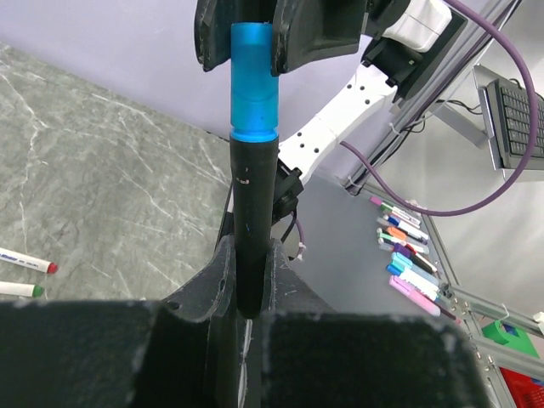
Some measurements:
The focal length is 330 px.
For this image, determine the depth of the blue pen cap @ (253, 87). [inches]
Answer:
3.8 in or so.
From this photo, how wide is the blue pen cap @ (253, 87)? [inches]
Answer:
I'd put it at 0.6 in.
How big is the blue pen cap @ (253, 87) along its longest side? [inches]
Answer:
That's around 1.3 in.
